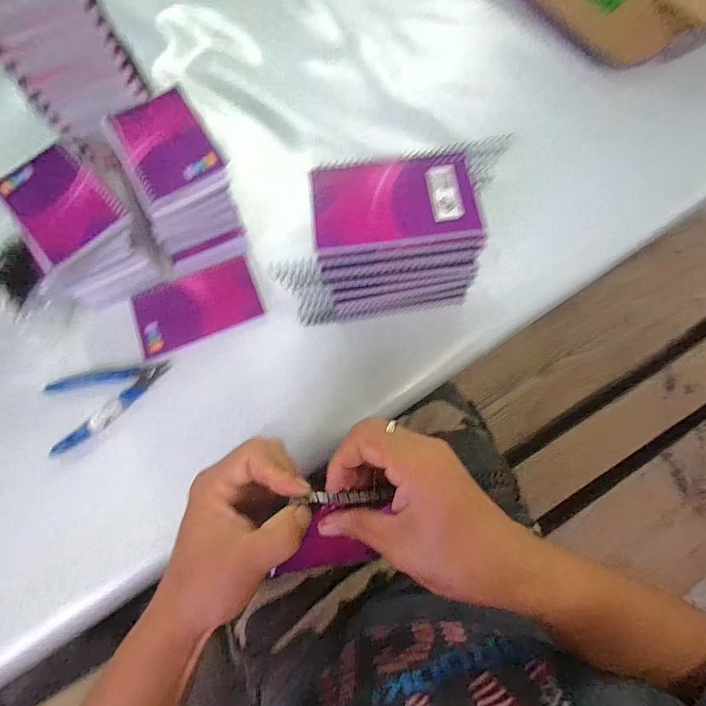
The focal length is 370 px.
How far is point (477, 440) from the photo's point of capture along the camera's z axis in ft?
1.610

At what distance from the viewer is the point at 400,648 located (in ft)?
0.901

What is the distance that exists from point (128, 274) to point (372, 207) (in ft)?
0.850

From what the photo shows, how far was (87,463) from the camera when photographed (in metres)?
0.339

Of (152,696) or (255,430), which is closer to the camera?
(152,696)

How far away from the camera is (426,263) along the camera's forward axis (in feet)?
0.978

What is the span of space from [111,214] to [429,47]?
1.562 feet

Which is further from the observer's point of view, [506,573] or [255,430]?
[255,430]

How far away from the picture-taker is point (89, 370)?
0.375 metres

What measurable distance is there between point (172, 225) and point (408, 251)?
0.230 meters

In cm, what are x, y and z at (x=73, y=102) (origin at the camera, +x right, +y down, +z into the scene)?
(-26.2, -23.4, 34.2)

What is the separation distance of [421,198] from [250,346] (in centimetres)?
21.0

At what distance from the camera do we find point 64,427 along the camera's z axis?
0.349 meters

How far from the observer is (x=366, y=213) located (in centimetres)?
29.0

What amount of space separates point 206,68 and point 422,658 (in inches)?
26.64

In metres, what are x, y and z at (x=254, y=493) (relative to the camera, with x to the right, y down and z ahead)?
(-0.061, 0.087, 0.227)

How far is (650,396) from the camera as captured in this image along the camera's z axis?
92.0cm

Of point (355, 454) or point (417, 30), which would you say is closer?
point (355, 454)

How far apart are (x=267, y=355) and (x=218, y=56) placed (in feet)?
1.443

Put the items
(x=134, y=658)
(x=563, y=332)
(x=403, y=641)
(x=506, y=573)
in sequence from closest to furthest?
1. (x=506, y=573)
2. (x=134, y=658)
3. (x=403, y=641)
4. (x=563, y=332)

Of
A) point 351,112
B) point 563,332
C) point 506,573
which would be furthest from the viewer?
point 563,332

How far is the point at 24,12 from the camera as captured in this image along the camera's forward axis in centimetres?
29.1

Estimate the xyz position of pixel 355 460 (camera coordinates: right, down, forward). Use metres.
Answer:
(0.001, 0.060, 0.205)
